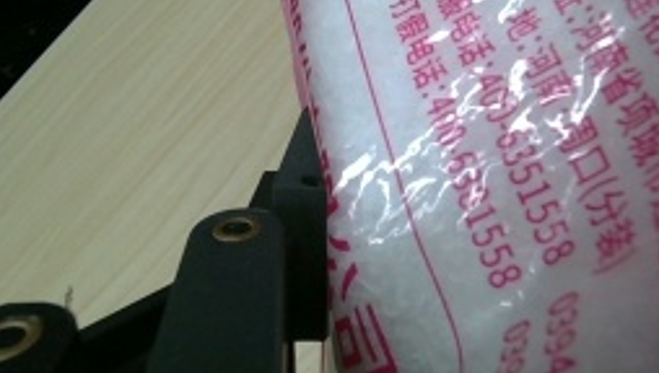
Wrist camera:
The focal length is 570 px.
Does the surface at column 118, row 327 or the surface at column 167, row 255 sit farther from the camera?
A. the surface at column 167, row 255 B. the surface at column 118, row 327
A
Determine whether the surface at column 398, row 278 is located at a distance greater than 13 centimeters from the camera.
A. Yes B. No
B
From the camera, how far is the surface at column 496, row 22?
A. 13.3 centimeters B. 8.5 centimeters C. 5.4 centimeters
B
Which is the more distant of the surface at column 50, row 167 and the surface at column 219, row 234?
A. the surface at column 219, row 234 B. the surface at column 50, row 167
B
